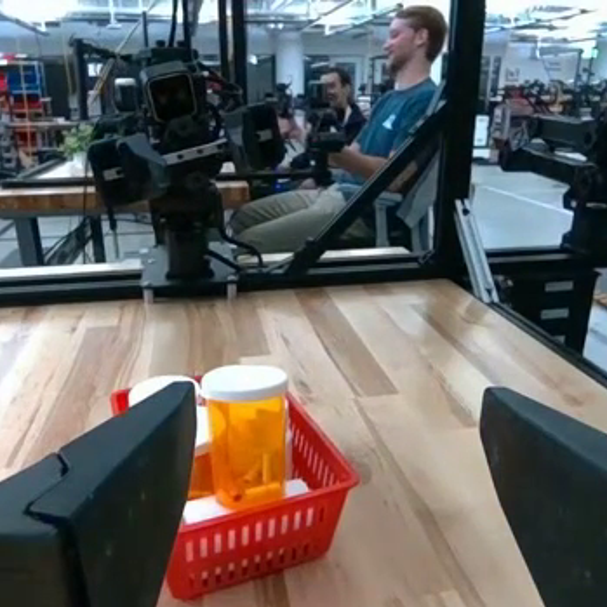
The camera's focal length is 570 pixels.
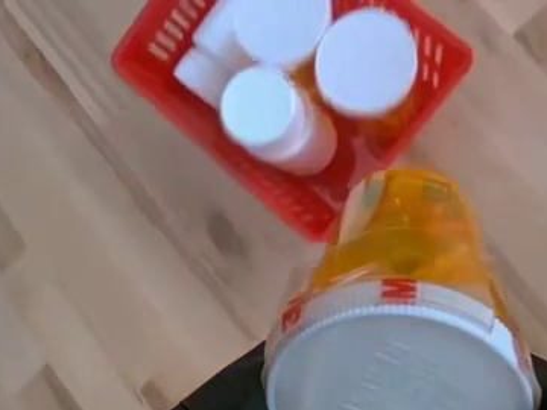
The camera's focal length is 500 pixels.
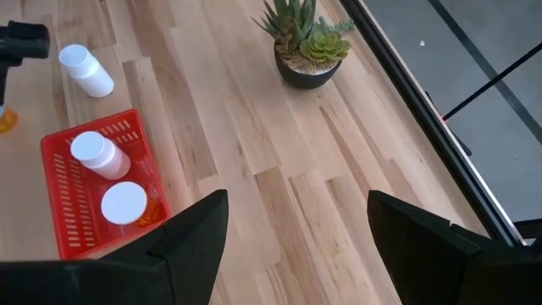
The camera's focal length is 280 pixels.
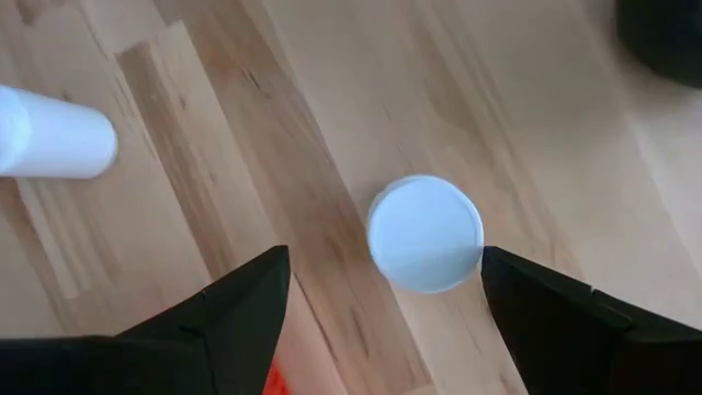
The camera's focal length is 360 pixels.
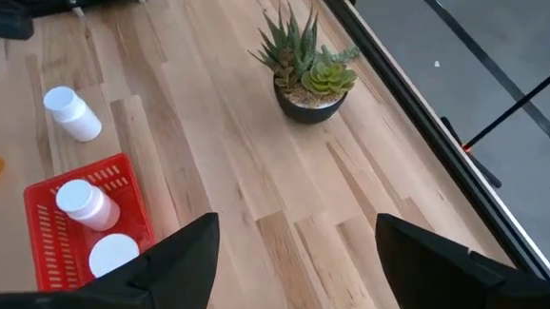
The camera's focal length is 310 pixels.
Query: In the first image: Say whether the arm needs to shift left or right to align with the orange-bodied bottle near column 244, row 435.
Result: The answer is left.
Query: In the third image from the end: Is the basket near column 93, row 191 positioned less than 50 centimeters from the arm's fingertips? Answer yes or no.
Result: yes
